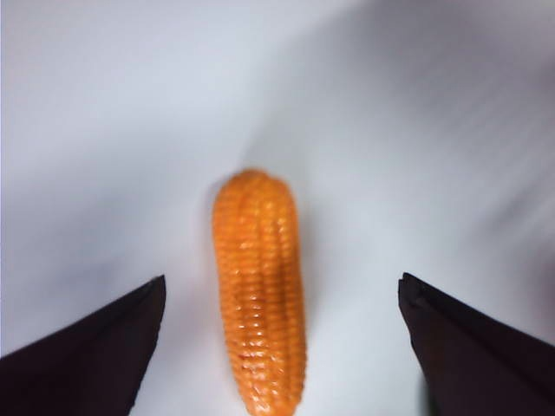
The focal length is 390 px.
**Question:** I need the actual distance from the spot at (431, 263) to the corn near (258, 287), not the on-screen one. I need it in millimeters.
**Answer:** They're about 133 mm apart.

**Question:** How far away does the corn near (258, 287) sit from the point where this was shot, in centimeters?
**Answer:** The camera is 19.6 cm from the corn near (258, 287).

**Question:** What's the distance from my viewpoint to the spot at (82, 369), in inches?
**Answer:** Approximately 2.5 in.

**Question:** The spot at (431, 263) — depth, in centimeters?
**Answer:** Roughly 26.8 cm from the viewpoint.

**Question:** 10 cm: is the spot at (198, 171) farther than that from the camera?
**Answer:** Yes

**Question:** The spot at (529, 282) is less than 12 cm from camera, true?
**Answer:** No

